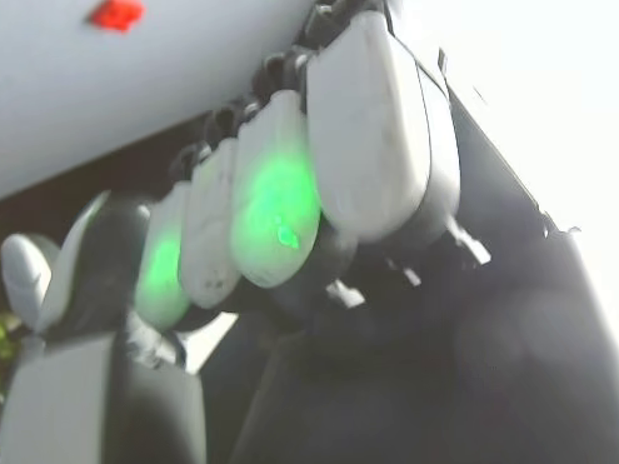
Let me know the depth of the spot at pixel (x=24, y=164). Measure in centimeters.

62.4 cm.

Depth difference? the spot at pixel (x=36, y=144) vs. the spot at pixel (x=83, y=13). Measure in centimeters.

20.1 cm.

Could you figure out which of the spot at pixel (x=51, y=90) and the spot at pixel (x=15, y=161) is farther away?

The spot at pixel (x=15, y=161).

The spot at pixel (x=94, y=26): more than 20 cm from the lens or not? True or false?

True.

